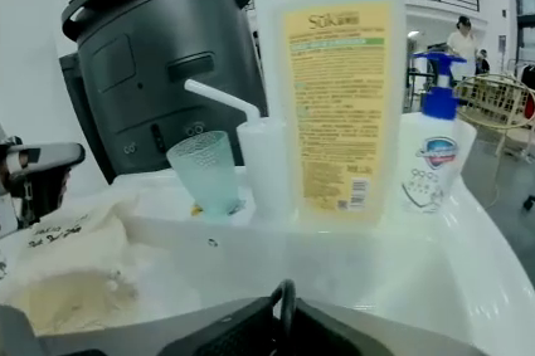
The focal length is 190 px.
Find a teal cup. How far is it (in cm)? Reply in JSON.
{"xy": [200, 171], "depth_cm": 21.2}
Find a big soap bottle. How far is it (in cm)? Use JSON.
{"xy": [336, 101], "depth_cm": 12.8}
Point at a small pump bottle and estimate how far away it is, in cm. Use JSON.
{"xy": [433, 157], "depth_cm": 14.2}
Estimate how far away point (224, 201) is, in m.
0.25
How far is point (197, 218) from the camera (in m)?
0.26
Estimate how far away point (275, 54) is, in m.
0.13
